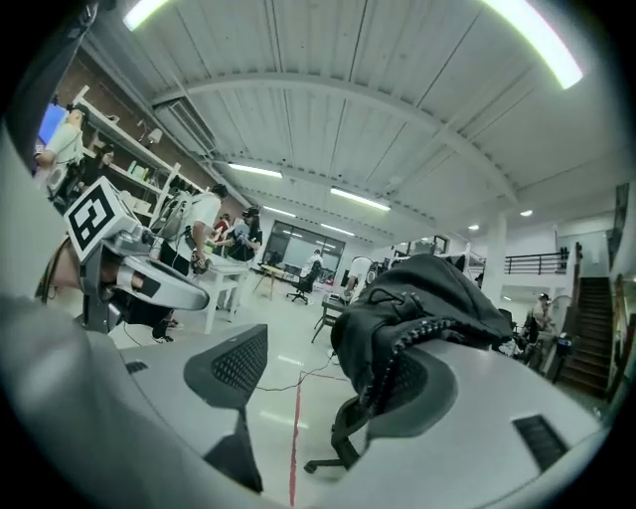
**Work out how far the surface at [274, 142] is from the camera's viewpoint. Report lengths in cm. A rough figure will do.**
226 centimetres from the camera.

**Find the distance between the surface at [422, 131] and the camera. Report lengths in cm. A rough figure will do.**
It's about 124 centimetres away.

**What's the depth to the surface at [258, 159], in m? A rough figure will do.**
I'd say 2.88 metres.

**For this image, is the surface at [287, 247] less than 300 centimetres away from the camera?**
no

